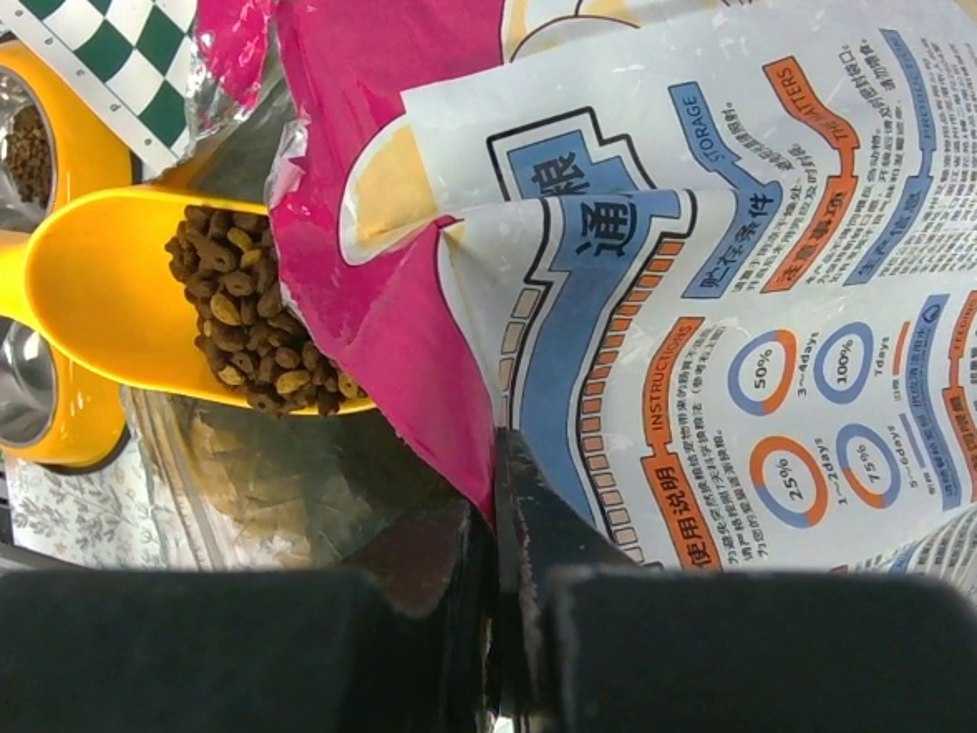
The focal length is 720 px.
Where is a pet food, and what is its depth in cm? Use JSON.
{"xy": [269, 362], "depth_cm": 19.9}
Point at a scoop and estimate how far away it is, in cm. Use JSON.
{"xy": [73, 277], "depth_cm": 20.4}
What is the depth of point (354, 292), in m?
0.135
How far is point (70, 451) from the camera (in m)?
0.607
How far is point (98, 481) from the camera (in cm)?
64.0
